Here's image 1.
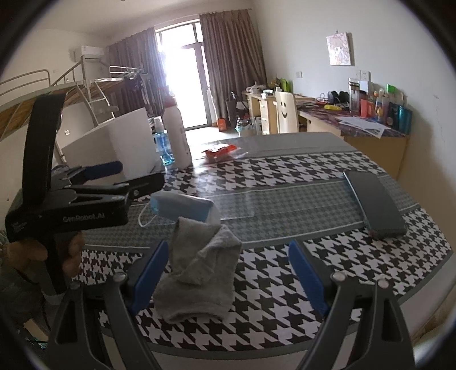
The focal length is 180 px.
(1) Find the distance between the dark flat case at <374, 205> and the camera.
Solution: About 19.9 cm
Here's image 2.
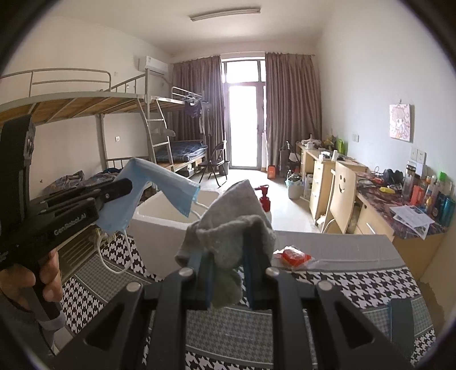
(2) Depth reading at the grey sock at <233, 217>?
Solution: About 11.3 cm
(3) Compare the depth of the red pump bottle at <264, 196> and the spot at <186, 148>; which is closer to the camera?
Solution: The red pump bottle at <264, 196>
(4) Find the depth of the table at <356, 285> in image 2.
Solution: About 29.2 cm
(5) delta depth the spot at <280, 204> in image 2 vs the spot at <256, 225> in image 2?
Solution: About 233.1 cm
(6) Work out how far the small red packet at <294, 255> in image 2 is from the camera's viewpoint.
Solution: About 39.6 cm
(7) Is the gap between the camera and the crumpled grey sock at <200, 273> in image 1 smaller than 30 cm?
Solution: Yes
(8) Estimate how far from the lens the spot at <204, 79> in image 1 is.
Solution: About 322.0 cm
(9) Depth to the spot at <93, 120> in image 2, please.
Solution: About 184.8 cm
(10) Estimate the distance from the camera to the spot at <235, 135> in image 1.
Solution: About 301.1 cm
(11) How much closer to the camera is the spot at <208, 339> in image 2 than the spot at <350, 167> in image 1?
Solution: 9.2 cm
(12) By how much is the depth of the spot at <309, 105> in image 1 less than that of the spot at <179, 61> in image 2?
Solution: 231.2 cm
